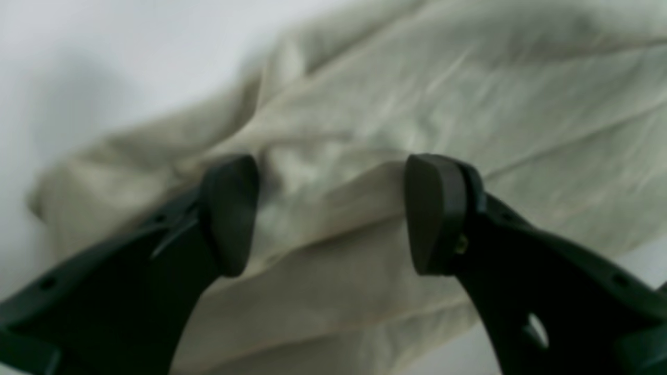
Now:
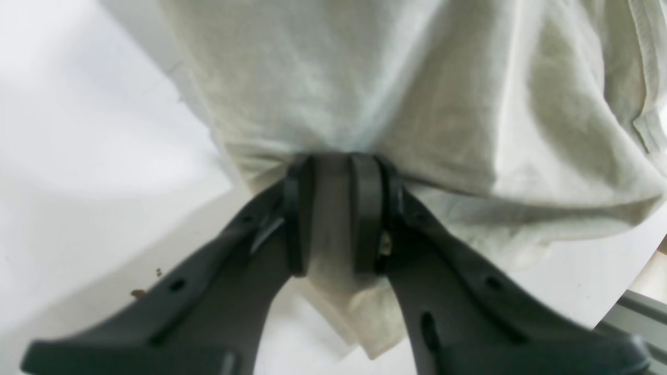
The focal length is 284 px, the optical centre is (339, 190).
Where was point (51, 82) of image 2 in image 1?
out of view
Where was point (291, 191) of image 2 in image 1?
moved
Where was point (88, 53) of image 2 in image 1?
out of view
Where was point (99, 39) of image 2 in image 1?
out of view
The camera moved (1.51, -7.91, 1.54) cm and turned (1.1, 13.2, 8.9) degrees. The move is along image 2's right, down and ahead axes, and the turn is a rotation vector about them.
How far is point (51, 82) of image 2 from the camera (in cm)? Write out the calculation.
In image 1: out of view, so can't triangulate
Depth by eye ≈ 9.3 cm
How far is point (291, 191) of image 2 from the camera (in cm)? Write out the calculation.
In image 1: it moved, so can't triangulate
Depth by eye ≈ 8.8 cm
